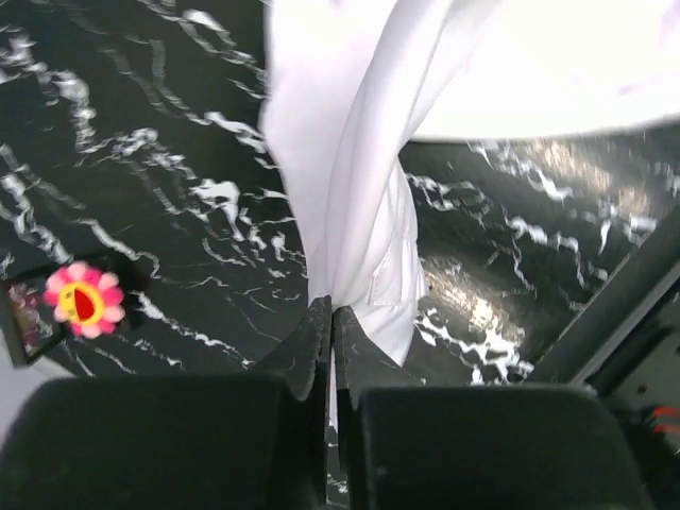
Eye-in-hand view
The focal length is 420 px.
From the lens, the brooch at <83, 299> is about 34.5 centimetres away.
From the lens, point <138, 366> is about 38.6 centimetres away.
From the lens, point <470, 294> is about 32.5 centimetres away.
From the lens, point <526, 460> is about 3.1 centimetres away.
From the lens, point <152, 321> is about 37.3 centimetres away.
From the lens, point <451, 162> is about 30.5 centimetres away.
